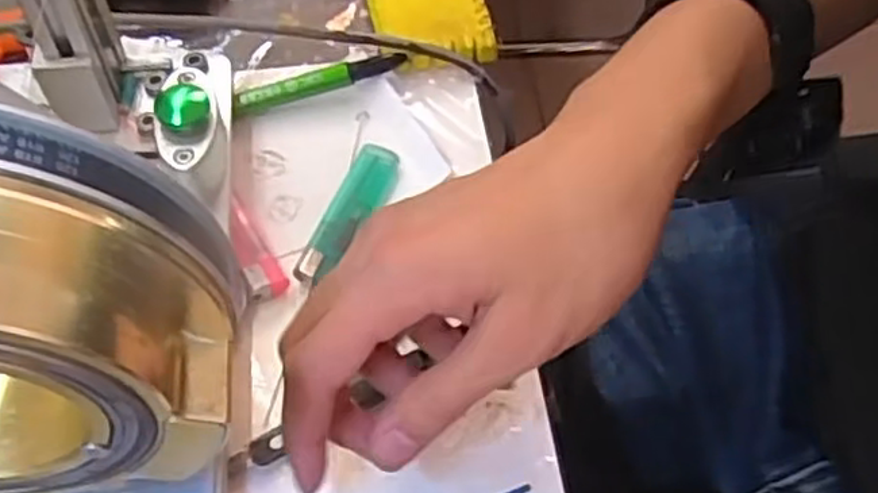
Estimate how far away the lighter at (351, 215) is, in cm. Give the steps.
Endpoints: (388, 150), (310, 290)
Actual span ~ 7.3 cm
Span in pixels = sqrt((388 - 310)**2 + (290 - 150)**2) = 160 px
Focal length ~ 860 px
Depth = focal length * actual span / span in pixels = 860 * 7.3 / 160 = 39.2 cm
